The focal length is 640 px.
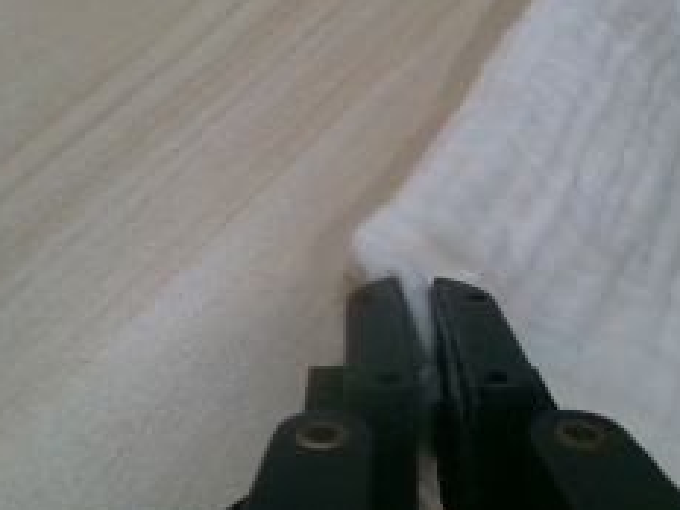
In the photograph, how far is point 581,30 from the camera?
16.9cm

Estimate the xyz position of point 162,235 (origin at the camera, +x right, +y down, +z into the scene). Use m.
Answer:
(-0.032, -0.003, 0.116)

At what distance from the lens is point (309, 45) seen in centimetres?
14.9

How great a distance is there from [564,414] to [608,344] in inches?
1.80

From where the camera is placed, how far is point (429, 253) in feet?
0.351

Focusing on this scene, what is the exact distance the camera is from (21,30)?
129mm

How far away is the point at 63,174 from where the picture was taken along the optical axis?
0.117m

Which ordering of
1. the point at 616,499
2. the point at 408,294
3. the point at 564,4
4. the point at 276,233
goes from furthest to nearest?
the point at 564,4
the point at 276,233
the point at 408,294
the point at 616,499

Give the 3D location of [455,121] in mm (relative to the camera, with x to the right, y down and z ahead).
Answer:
(24, -28, 136)

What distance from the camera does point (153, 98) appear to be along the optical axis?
0.130 metres

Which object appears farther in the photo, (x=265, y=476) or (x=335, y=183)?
(x=335, y=183)

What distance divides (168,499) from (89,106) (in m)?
0.076

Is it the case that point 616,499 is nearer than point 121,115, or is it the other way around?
point 616,499

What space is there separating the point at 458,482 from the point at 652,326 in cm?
6.4

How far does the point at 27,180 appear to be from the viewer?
4.50 inches

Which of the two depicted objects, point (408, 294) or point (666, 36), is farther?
point (666, 36)

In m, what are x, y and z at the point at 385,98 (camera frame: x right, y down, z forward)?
(0.010, -0.036, 0.148)

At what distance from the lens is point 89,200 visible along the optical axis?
4.54 inches

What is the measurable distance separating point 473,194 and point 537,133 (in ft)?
0.105

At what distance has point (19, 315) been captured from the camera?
0.102 metres

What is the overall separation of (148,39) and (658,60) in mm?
133

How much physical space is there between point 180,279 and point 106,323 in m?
0.014

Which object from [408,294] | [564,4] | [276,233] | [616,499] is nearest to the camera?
[616,499]
